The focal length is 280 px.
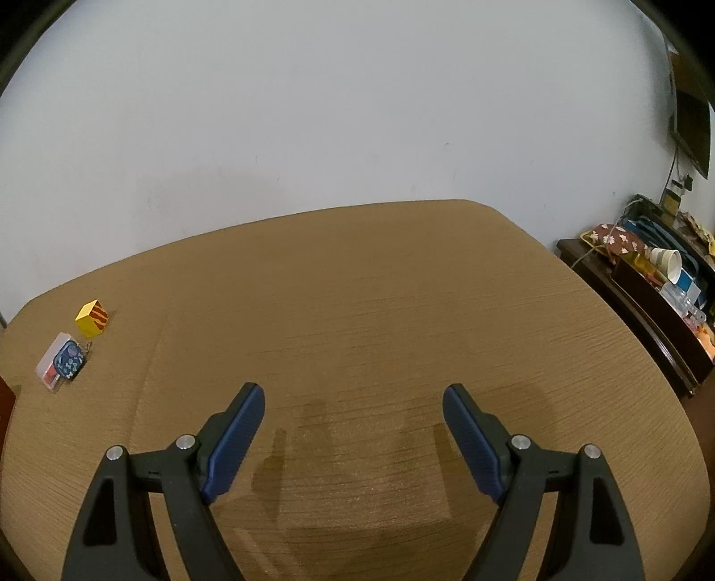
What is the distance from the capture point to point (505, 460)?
0.06 m

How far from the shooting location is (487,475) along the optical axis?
0.07 m

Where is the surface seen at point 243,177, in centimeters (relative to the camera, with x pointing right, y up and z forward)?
(-17.1, 19.3, 35.5)

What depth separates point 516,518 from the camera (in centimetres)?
4.2

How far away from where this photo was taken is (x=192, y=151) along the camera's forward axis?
0.997 ft

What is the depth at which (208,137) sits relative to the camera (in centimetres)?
29.8

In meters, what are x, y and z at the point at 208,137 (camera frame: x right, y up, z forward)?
(-0.214, 0.241, 0.298)

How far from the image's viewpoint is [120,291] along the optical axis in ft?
0.92

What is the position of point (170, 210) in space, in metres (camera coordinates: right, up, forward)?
(-0.302, 0.155, 0.352)

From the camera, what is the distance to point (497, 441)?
7.3 cm

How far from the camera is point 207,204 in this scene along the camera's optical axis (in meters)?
0.37

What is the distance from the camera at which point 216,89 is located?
25.3 cm
